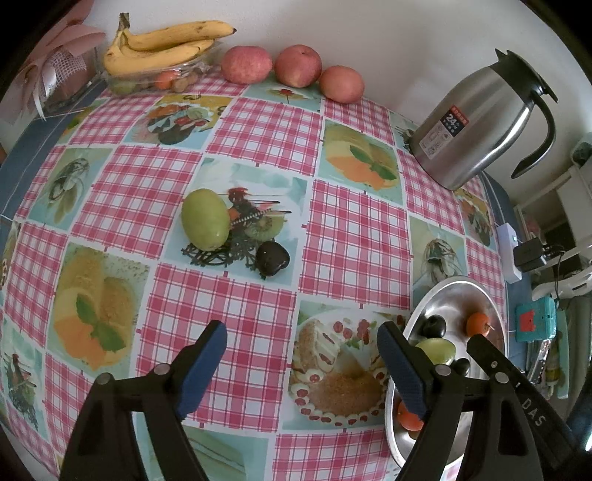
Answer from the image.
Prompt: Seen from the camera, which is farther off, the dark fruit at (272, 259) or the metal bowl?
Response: the metal bowl

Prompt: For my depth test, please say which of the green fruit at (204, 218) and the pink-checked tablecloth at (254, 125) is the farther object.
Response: the pink-checked tablecloth

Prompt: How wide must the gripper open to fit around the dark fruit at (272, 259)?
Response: about 2.7cm

